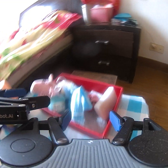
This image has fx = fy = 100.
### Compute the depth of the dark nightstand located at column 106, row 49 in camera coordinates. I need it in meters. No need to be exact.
around 0.69m

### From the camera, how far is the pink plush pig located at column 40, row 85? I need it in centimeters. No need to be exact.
around 31cm

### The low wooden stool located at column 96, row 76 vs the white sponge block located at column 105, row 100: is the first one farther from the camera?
yep

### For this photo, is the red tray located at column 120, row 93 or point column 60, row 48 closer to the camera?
the red tray located at column 120, row 93

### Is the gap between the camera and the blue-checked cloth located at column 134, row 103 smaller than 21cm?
nope

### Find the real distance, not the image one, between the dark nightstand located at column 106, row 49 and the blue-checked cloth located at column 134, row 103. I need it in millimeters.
around 498mm

